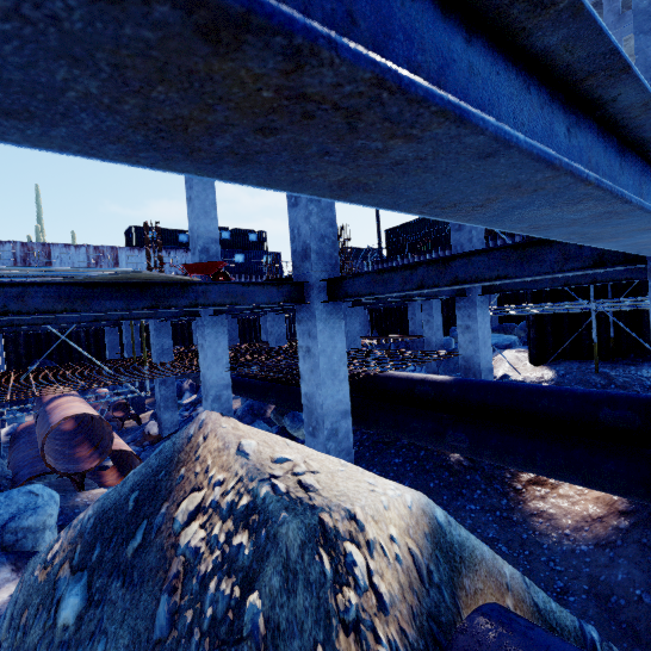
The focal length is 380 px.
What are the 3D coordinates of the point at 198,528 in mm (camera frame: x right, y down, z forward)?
(-707, 1141, 2191)

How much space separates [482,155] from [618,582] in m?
7.07

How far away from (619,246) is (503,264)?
2.40 metres

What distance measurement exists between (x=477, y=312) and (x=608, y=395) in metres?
4.36

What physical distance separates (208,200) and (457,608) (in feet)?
34.2

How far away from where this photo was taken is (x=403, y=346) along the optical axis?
994 inches

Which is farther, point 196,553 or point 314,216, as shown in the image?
point 314,216

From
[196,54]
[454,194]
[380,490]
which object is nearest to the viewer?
[196,54]

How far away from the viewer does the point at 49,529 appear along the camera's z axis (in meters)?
6.02

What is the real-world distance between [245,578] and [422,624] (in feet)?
3.35

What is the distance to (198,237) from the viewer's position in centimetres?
1028

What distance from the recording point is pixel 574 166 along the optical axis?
676 millimetres

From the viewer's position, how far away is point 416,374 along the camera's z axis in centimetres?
807

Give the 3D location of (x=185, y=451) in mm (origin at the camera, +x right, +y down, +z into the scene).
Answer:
(-920, 831, 2579)

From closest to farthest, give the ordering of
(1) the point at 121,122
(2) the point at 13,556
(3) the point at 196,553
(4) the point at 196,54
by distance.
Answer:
1. (4) the point at 196,54
2. (1) the point at 121,122
3. (3) the point at 196,553
4. (2) the point at 13,556

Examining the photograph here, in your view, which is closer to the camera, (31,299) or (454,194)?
(454,194)

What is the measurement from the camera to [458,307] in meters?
9.81

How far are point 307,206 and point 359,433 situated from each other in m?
6.66

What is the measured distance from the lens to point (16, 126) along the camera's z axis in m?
0.42

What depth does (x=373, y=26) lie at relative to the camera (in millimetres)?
578

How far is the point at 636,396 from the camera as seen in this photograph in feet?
16.5

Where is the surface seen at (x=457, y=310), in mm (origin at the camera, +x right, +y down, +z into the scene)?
(3474, -397, 9847)

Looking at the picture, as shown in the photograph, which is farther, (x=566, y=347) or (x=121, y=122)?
(x=566, y=347)
